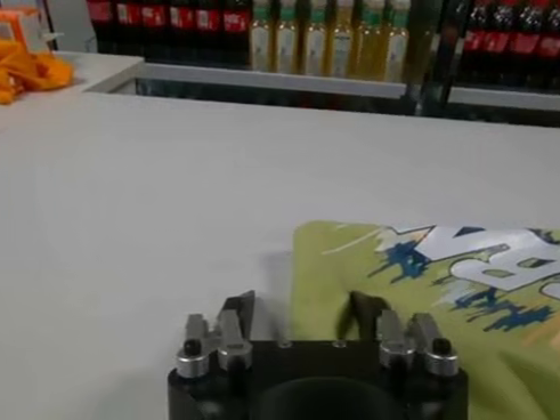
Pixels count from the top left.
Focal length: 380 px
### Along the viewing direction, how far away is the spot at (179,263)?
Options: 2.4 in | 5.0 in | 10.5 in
10.5 in

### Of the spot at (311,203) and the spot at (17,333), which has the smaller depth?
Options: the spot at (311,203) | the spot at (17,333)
the spot at (17,333)

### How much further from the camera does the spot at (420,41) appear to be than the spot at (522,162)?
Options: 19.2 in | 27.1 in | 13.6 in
19.2 in

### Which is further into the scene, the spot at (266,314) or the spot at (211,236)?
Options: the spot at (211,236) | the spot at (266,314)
the spot at (211,236)

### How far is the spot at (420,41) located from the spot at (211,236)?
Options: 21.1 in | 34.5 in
34.5 in

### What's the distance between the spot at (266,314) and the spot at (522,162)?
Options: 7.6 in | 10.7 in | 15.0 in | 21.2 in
15.0 in

